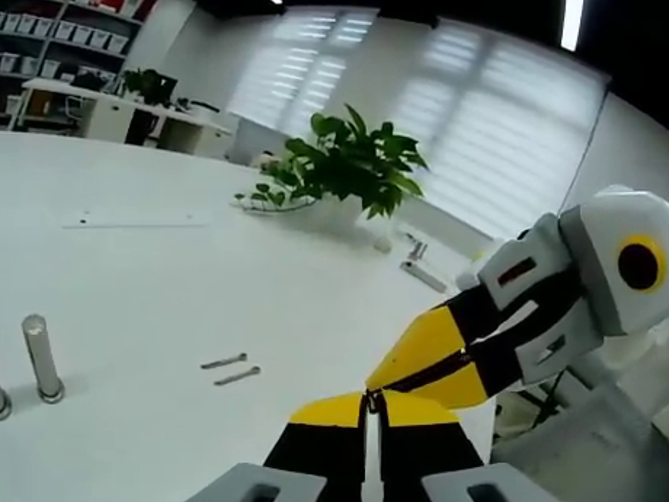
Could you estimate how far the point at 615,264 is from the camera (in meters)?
0.098

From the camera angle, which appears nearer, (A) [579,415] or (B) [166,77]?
(A) [579,415]

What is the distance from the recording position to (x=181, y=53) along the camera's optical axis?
3953 millimetres

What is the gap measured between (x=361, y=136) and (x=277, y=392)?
2.446ft

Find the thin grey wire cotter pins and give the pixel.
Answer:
(226, 363)

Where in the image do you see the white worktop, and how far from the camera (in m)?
(146, 269), 0.334 m

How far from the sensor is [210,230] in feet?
1.731

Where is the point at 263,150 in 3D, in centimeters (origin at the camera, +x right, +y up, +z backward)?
(-40.9, 56.8, -166.2)

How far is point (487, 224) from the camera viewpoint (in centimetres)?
213.1

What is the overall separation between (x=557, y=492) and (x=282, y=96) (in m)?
3.749

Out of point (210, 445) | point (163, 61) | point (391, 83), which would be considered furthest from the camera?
point (163, 61)

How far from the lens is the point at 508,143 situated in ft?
6.667

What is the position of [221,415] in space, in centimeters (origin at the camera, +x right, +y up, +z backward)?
(-9.4, -13.0, -21.0)

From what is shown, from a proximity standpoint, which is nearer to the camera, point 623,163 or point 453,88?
point 623,163

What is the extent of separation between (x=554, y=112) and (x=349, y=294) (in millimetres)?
2440

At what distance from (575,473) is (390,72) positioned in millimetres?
3059

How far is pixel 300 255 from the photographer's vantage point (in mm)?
613

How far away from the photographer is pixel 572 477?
0.161 m

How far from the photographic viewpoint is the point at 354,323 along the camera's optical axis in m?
0.453
